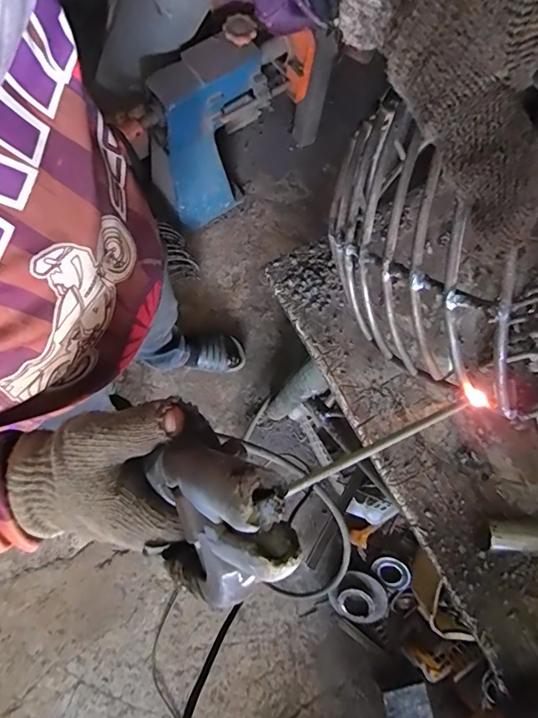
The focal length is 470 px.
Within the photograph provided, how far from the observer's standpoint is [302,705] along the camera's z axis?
108.6 centimetres

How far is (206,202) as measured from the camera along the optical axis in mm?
1284

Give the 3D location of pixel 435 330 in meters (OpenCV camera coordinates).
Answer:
(0.131, -0.023, 0.375)

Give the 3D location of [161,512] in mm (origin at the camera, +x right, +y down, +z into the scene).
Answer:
(-59, 85, 261)

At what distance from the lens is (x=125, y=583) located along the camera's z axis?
44.27 inches

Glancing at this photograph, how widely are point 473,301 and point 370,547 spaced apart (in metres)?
1.023

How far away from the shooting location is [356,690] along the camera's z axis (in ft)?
3.612

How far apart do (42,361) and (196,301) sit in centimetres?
102.4

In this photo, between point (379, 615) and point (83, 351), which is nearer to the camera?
point (83, 351)

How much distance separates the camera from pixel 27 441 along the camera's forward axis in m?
0.296

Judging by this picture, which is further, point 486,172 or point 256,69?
point 256,69

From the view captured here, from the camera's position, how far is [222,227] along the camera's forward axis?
1.341m

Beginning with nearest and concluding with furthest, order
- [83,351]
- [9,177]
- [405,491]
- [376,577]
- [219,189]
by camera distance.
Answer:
[9,177] → [83,351] → [405,491] → [376,577] → [219,189]

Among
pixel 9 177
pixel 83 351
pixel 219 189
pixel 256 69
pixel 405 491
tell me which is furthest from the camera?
pixel 219 189

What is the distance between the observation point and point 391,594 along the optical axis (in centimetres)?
109.0

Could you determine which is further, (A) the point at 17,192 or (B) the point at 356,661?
(B) the point at 356,661

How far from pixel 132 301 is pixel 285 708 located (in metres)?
1.137

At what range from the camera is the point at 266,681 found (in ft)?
3.614

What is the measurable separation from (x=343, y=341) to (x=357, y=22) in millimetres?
209

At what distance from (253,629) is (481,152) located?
119.1 cm

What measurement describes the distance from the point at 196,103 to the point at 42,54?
834 millimetres

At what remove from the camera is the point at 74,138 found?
0.857 ft

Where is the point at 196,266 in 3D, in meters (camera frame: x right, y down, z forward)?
(-0.194, -0.245, 1.265)
